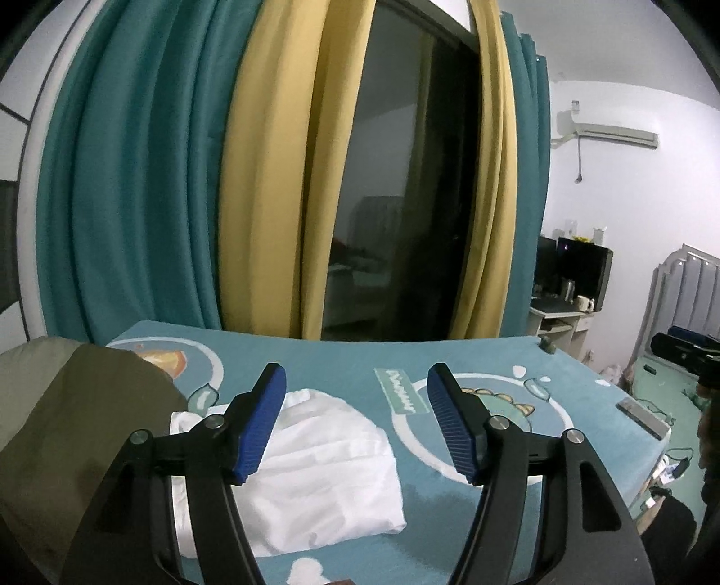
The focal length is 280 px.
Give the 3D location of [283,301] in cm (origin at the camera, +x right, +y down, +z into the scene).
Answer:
(-17.6, 1.9, 66.0)

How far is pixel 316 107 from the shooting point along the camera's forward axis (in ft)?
1.886

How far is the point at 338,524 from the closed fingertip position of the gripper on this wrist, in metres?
0.167

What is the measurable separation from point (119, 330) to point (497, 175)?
4.399ft

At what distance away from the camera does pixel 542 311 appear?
1144mm

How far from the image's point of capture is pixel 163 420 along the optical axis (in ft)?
0.812

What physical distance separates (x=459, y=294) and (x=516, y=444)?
1.144 metres

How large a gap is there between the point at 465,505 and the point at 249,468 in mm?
305

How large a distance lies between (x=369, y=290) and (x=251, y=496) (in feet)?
3.839

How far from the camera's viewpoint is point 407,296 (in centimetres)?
139.4

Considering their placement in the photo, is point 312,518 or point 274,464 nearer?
point 312,518

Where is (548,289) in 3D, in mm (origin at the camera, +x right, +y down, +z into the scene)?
(1272, -31, 1516)

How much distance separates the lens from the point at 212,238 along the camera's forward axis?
0.595 meters

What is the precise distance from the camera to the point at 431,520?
0.219m

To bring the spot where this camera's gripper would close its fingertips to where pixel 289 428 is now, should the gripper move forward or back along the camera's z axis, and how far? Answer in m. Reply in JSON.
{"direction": "forward", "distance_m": 0.147}

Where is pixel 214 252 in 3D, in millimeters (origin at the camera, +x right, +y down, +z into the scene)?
(-350, -102, 617)

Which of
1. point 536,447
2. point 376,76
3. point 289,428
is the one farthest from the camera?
point 376,76

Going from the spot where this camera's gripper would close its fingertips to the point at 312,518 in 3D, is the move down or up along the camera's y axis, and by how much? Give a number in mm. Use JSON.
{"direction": "down", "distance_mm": 156}

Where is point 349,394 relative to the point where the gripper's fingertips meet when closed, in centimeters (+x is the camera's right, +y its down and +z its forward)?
(-1.1, 13.7, 32.2)

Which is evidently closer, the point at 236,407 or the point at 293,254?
the point at 236,407

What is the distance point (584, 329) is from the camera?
135.4 cm

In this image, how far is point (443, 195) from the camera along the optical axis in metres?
1.214

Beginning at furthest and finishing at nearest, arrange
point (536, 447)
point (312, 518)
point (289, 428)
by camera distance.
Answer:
point (289, 428) → point (312, 518) → point (536, 447)

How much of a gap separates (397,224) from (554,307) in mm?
961

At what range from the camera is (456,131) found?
3.719ft

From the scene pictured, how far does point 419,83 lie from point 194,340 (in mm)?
1438

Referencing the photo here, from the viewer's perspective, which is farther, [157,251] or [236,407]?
[157,251]
